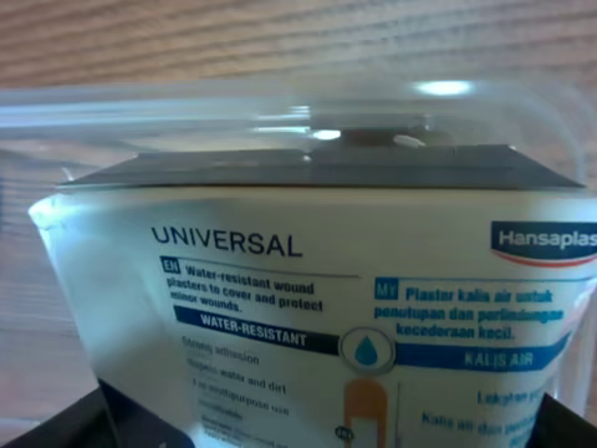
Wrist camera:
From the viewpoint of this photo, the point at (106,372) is 7.2 centimetres away.
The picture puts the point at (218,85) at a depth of 19.4 centimetres.
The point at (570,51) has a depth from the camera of 16.4 centimetres.
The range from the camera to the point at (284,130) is 19.3 centimetres.
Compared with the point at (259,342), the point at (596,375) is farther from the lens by 13.2 centimetres.
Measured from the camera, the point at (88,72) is 20.5 centimetres away.
